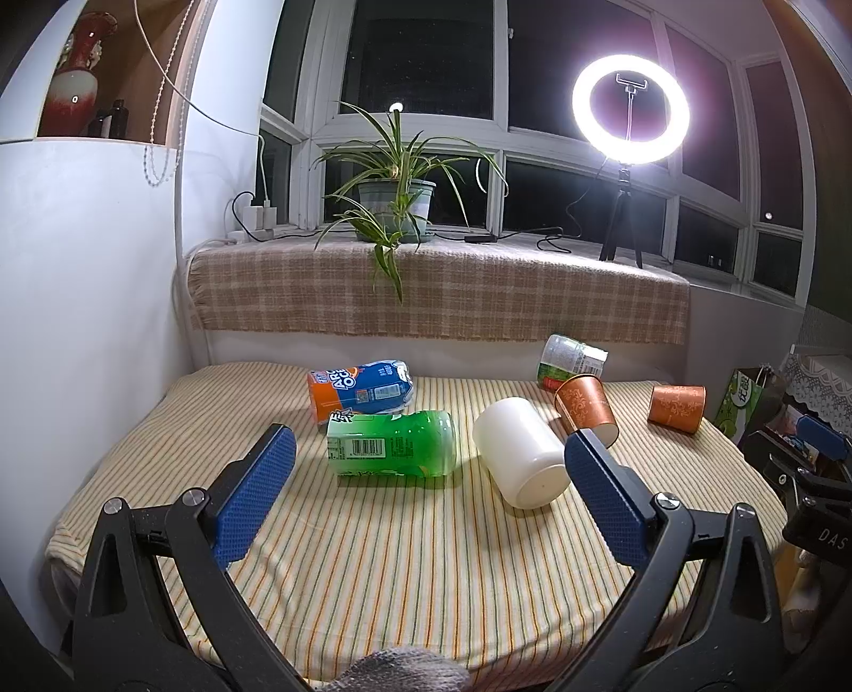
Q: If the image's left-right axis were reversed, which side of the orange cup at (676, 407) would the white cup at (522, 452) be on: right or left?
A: right
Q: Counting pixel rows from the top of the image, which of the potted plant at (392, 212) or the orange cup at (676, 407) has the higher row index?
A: the orange cup
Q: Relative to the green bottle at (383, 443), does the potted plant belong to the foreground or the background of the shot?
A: the background
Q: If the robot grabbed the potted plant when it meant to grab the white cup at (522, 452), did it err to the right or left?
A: left
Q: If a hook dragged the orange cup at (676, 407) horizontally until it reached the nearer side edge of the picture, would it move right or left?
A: right
